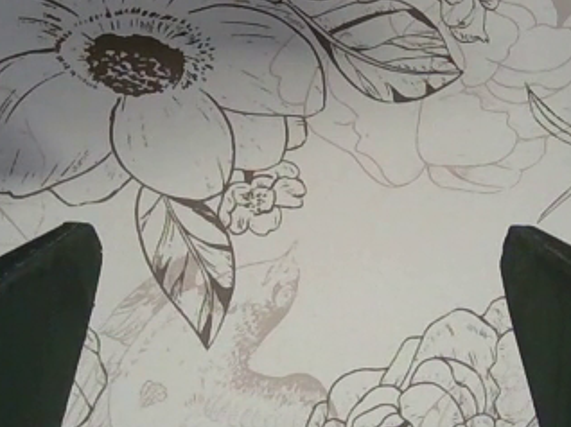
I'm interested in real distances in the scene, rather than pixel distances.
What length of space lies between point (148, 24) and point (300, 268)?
0.08m

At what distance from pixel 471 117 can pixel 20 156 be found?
0.13 metres

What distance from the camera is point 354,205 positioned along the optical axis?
204 mm

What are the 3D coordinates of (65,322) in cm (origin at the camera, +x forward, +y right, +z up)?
(13.7, -4.2, -2.0)

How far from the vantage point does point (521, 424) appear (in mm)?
267

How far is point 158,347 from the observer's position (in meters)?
0.20

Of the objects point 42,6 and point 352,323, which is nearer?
point 42,6

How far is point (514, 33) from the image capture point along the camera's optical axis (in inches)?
7.95

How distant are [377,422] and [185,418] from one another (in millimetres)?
67

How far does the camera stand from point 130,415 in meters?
0.20

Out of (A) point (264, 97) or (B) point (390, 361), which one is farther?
(B) point (390, 361)

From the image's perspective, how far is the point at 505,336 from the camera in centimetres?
24.7

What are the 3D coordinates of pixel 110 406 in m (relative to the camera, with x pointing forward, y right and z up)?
(0.200, -0.048, -0.053)

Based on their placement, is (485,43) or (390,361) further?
(390,361)

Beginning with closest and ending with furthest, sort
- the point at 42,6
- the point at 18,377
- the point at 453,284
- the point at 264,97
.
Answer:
the point at 18,377, the point at 42,6, the point at 264,97, the point at 453,284

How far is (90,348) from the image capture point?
0.19 metres

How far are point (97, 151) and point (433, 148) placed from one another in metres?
0.10

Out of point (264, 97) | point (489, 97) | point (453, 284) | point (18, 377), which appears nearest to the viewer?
point (18, 377)

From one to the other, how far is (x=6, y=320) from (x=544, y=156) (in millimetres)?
173

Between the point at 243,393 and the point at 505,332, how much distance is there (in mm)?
95

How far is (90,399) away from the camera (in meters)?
0.20

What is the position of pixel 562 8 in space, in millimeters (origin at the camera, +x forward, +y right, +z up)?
(205, 84, 62)

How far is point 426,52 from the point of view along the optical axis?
19.4 cm
